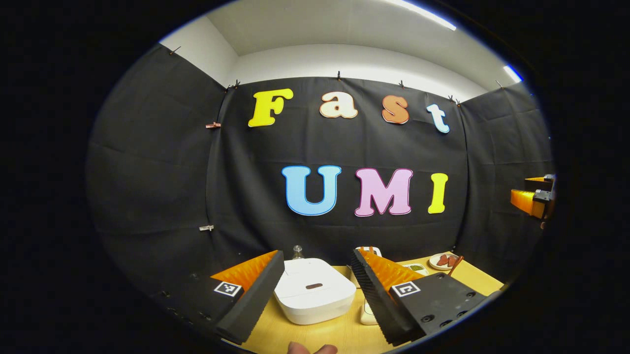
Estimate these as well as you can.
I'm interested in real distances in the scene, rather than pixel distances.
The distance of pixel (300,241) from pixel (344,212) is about 322 mm.
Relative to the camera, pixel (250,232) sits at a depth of 878 mm.
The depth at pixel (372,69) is 919 mm.
